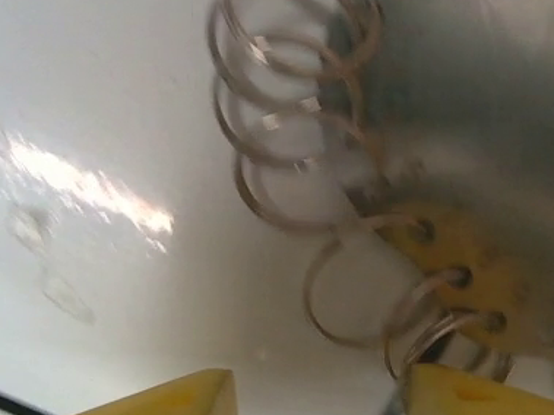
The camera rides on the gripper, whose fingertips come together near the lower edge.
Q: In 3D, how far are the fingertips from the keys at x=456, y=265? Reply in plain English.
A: Straight-line range from the fingertips to the keys at x=456, y=265: 0.031 metres.
